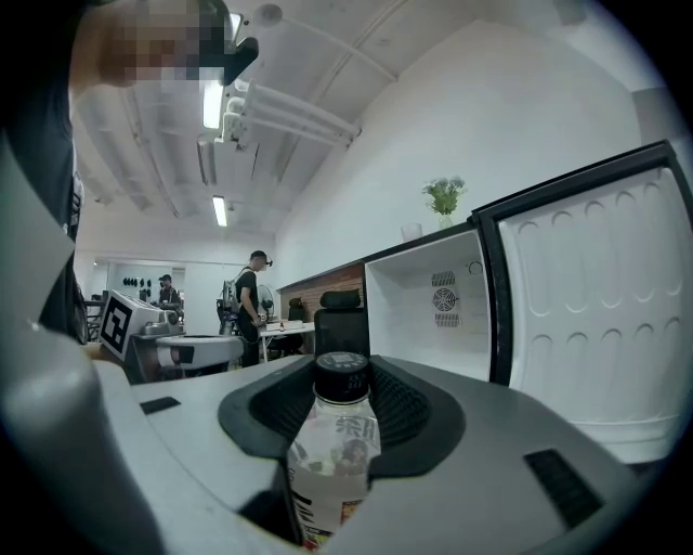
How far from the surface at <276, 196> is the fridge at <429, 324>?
roughly 11.8 feet
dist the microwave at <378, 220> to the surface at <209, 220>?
I don't see any microwave in this image.
